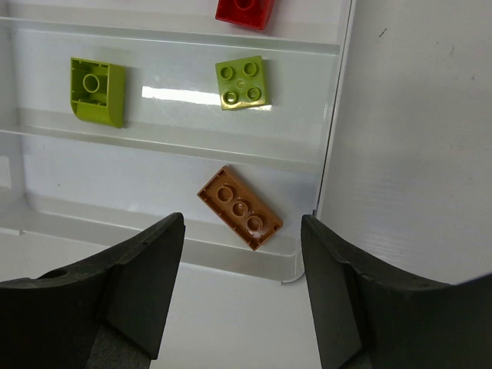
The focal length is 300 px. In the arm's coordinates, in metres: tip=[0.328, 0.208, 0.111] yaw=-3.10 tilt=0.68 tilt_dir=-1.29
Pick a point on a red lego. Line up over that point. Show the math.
Red lego: pixel (247, 13)
Where the gripper would land: (268, 183)
Error right in the picture ≈ -0.011 m
Error up in the picture ≈ 0.116 m
Picture right, in the arm's axes = (cos(yaw), sin(yaw)) = (cos(-3.10), sin(-3.10)) = (-0.999, -0.042)
Picture up, in the arm's axes = (-sin(yaw), cos(yaw)) = (0.042, -0.999)
Move = error right × picture right + error up × picture up = -0.011 × (-0.999, -0.042) + 0.116 × (0.042, -0.999) = (0.016, -0.115) m
Target = tip + move = (0.328, 0.208) + (0.016, -0.115) = (0.344, 0.093) m
Length of the move = √(0.016² + (-0.115)²) = 0.116 m
Lined up already (within 0.02 m)? 0.116 ≥ 0.02, so no
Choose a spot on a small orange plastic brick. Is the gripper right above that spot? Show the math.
Small orange plastic brick: pixel (226, 195)
Where the gripper would land: (268, 183)
Error right in the picture ≈ -0.031 m
Error up in the picture ≈ -0.010 m
Picture right, in the arm's axes = (cos(yaw), sin(yaw)) = (cos(-3.10), sin(-3.10)) = (-0.999, -0.042)
Picture up, in the arm's axes = (-sin(yaw), cos(yaw)) = (0.042, -0.999)
Move = error right × picture right + error up × picture up = -0.031 × (-0.999, -0.042) + (-0.010) × (0.042, -0.999) = (0.031, 0.011) m
Target = tip + move = (0.328, 0.208) + (0.031, 0.011) = (0.359, 0.219) m
Length of the move = √(0.031² + 0.011²) = 0.033 m
Lined up (within 0.02 m)? 0.033 ≥ 0.02, so no
